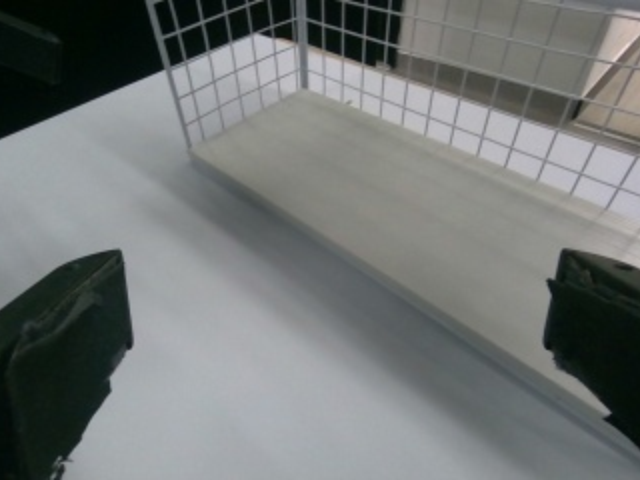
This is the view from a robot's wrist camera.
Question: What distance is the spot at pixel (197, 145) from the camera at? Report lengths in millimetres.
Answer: 404

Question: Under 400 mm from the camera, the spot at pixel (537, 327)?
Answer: Yep.

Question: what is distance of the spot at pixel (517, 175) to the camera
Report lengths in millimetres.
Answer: 349

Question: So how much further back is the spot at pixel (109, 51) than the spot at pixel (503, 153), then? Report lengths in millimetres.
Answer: 323

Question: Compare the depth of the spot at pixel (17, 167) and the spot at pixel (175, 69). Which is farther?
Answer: spot at pixel (175, 69)

